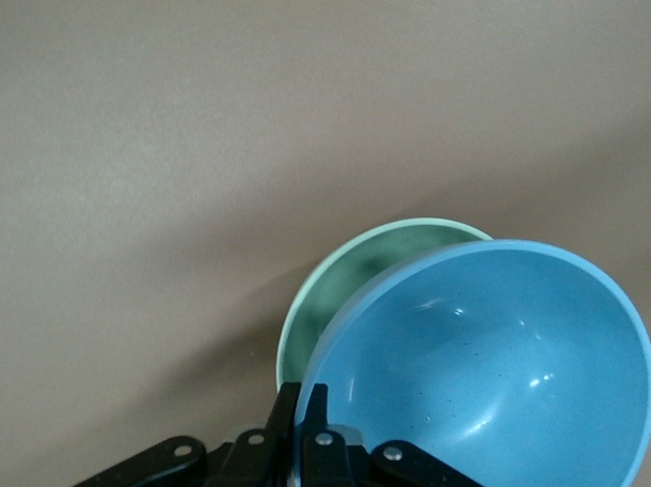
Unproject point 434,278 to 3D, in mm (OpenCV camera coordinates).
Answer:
(42, 14, 159)

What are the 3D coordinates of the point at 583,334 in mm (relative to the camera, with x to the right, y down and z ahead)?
(95, 34, 151)

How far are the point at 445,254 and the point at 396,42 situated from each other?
14.5 centimetres

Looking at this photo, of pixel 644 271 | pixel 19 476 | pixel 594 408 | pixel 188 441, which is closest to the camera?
pixel 188 441

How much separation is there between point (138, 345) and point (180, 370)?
1.01 inches

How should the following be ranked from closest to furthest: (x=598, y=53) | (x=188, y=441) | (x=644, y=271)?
(x=188, y=441), (x=598, y=53), (x=644, y=271)

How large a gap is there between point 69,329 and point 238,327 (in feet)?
0.27

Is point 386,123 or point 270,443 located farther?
point 386,123

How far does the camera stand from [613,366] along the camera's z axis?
146 mm

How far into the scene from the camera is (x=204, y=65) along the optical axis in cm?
20.4

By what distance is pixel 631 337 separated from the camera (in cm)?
13.9

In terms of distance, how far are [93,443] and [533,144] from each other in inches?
11.85

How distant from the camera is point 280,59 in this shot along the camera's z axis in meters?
0.21

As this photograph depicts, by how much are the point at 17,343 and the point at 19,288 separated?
28mm

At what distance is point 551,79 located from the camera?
0.814 feet

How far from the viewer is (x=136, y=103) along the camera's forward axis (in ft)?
0.66

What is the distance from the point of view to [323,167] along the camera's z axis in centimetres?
22.4

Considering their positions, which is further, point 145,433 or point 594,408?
point 145,433

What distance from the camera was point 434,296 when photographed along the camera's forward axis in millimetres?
165

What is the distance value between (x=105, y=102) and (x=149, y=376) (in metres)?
0.14

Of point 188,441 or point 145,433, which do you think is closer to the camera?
point 188,441

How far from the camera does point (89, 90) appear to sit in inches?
7.66

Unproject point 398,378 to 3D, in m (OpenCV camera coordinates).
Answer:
(0.031, 0.057, 0.172)
